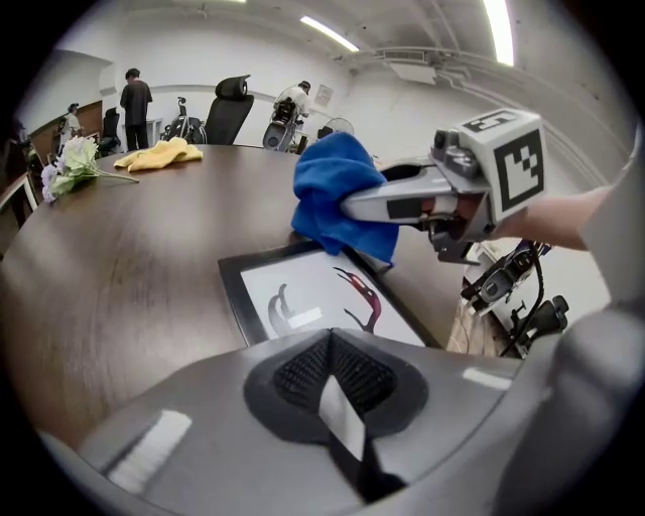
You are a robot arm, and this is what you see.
Input: How far away from the viewer does the blue cloth @ (338,197) sit? Reply in plain English.
Output: I'd say 134 mm.
Input: What is the depth value of the point at (223,315)? Reply in plain English.
Output: About 97 mm from the camera.
Input: Does the camera see the point at (287,335) from a shorter distance than the point at (323,184)? (Y/N)
Output: Y.
